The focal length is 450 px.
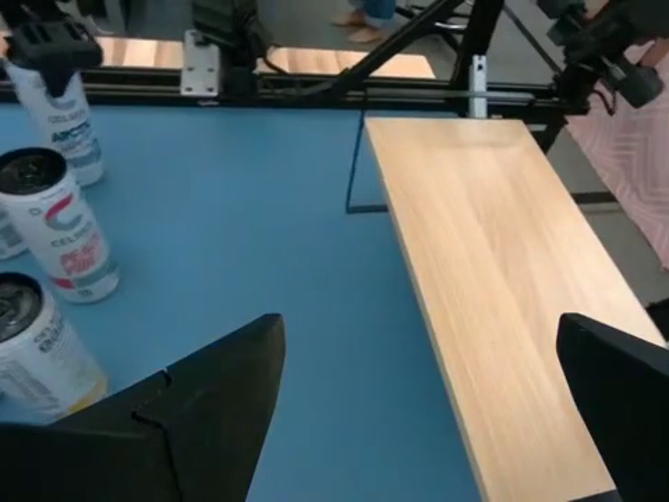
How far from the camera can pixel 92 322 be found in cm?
50.2

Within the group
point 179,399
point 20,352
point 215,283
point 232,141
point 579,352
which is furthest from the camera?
point 232,141

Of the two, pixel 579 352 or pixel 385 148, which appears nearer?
pixel 579 352

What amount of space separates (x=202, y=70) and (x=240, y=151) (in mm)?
143

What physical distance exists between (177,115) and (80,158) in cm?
20.6

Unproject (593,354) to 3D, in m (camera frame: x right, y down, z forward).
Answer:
(0.052, 0.021, 0.086)

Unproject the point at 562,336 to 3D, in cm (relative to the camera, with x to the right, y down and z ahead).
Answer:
(5.4, 2.0, 10.1)

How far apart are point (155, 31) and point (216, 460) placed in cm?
227.2

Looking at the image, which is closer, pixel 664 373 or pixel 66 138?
pixel 664 373

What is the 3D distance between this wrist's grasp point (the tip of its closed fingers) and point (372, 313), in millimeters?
446

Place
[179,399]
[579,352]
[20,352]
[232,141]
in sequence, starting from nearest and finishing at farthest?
[179,399] → [579,352] → [20,352] → [232,141]

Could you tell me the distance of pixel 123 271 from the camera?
54.5 centimetres

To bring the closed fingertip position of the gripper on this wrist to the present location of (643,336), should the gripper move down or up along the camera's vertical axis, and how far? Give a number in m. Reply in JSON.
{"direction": "down", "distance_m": 0.055}

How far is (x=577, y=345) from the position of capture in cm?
9.3

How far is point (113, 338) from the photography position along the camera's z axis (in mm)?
493

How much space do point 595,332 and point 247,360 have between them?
2.71 inches

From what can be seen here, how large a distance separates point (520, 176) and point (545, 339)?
0.719 ft

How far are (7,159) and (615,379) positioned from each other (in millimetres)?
476

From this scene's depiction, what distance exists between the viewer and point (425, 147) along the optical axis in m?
0.521

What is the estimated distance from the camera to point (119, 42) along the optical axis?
2.747 ft

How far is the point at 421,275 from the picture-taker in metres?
0.389

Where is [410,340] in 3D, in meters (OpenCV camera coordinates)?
(0.091, 0.107, 0.530)

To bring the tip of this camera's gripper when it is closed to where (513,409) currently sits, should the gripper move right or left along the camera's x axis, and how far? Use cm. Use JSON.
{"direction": "right", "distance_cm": 11.1}

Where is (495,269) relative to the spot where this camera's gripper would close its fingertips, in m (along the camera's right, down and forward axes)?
(0.127, -0.003, 0.296)

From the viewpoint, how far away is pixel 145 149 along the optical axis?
2.260ft

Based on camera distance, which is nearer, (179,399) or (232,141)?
(179,399)

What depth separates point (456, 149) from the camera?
1.721 ft
